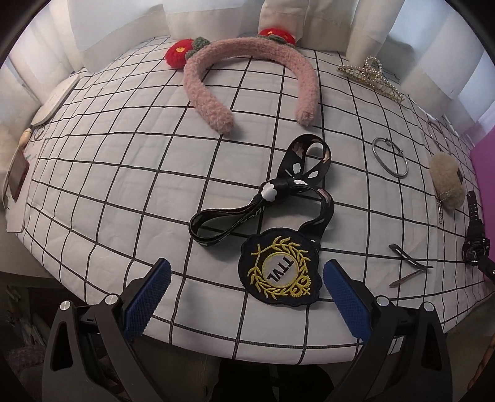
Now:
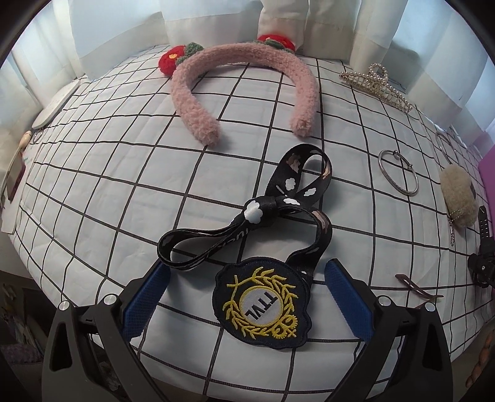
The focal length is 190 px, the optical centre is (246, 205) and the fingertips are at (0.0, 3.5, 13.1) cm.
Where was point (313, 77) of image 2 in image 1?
[314, 71]
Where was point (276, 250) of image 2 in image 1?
[289, 222]
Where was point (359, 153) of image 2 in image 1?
[355, 140]
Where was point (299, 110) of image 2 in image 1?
[303, 102]
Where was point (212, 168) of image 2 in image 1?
[229, 154]
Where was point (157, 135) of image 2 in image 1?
[173, 125]
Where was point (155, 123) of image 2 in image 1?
[170, 114]
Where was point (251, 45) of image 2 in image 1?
[255, 40]
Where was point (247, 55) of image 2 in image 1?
[251, 48]
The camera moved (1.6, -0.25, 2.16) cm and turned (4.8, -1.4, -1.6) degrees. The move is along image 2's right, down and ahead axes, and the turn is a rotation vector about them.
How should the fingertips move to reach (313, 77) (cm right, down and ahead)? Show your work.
In image 1: (314, 71)
Lens distortion: too large to triangulate
Estimated depth ~ 15.2 cm
Right of the camera ~ 6.8 cm
Down from the camera ~ -13.0 cm
Offset = (right, down, depth) - fingertips = (6.8, -13.0, 15.2) - (0.0, 3.5, 13.1) = (6.8, -16.5, 2.1) cm
Between the fingers? no
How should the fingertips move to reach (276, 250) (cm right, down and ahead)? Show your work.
In image 1: (289, 222)
Lens distortion: small
With the camera's turn undone = (289, 222) rotated by (-4.8, 1.4, 1.6) degrees = (294, 240)
Parallax in x = 294 - 276 = 18 px
Pixels from centre = 294 - 246 = 48 px
Depth = (focal length * move right - pixels from centre * move ahead) / parallax = (190 * 1.6 - 48 * 2.16) / 18 = (304 - 103.68) / 18 = 200.32 / 18 = 11.1 cm
Right of the camera = (x - centre x) * depth / focal length = (276 - 246) * 11.1 / 190 = 1.8 cm
Down from the camera = (y - centre y) * depth / focal length = (250 - 205) * 11.1 / 190 = 2.6 cm
Offset = (right, down, depth) - fingertips = (1.8, 2.6, 11.1) - (0.0, 3.5, 13.1) = (1.8, -0.9, -2.0) cm
Between the fingers? maybe
